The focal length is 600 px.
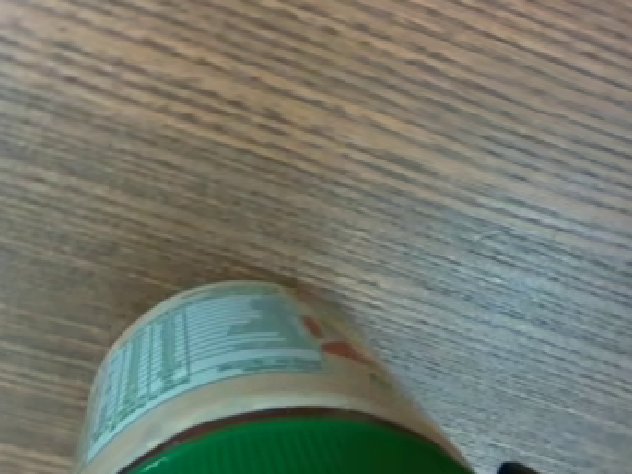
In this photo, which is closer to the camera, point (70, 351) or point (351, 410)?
point (351, 410)

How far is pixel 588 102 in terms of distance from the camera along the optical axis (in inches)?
5.61

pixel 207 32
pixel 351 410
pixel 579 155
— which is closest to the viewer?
pixel 351 410

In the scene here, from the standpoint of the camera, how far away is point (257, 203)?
12.9 centimetres

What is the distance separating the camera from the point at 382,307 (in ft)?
0.464

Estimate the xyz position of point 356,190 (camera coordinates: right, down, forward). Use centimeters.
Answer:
(0.8, -1.0, 13.4)

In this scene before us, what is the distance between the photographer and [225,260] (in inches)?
5.13

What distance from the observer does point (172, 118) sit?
0.121m

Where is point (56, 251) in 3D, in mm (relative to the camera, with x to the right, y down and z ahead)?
(-55, 3, 121)

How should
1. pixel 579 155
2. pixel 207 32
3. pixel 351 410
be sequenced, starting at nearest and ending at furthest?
pixel 351 410
pixel 207 32
pixel 579 155

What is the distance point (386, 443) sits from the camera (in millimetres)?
72

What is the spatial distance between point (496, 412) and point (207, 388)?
0.097 metres

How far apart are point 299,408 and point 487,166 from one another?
84 millimetres

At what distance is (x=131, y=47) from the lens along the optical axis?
4.58 inches

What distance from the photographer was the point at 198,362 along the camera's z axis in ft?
0.297

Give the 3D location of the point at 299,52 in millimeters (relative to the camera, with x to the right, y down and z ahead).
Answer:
(-4, -37, 125)

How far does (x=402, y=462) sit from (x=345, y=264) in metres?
0.070

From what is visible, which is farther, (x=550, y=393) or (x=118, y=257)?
(x=550, y=393)

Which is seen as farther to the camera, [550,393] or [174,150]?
[550,393]

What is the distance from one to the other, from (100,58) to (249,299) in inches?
2.21

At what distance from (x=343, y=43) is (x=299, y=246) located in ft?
0.141

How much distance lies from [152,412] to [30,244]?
5.8 cm

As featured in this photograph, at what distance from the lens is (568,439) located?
163 millimetres
